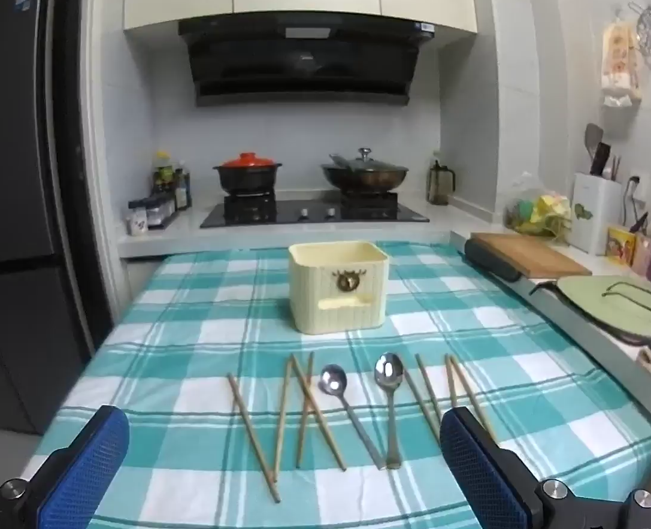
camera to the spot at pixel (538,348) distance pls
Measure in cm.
approximately 57.7 centimetres
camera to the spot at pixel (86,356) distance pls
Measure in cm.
approximately 102.2 centimetres
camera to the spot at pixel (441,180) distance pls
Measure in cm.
approximately 154.3 centimetres
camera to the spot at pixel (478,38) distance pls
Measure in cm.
approximately 112.9 centimetres
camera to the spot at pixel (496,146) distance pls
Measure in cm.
approximately 117.0 centimetres
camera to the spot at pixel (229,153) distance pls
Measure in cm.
approximately 151.5 centimetres
